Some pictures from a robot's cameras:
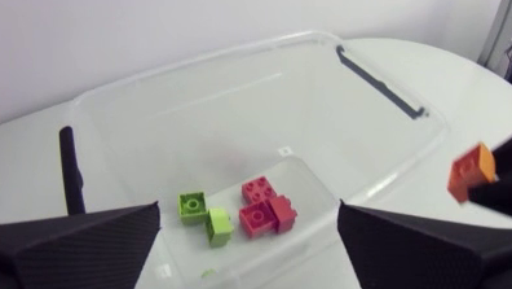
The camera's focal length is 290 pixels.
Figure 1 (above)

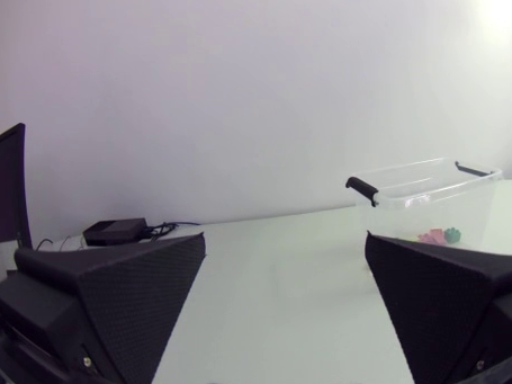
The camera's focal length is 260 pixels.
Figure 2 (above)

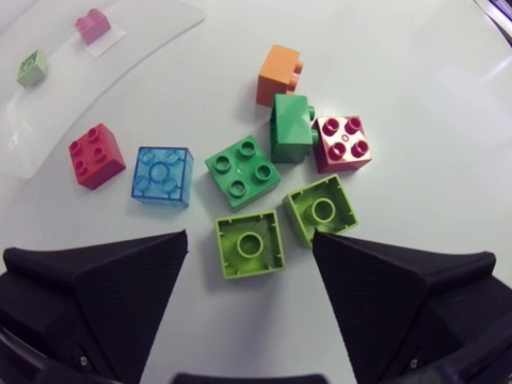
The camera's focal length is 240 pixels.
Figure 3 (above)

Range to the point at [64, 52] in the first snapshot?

Approx. 424 mm.

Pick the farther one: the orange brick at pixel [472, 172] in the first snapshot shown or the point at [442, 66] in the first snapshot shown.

The point at [442, 66] in the first snapshot shown.

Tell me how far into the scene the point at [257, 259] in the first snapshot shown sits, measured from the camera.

Approx. 136 mm.

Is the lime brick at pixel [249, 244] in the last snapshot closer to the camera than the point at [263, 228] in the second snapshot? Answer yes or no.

Yes.

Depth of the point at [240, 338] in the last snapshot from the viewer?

Approx. 129 mm.

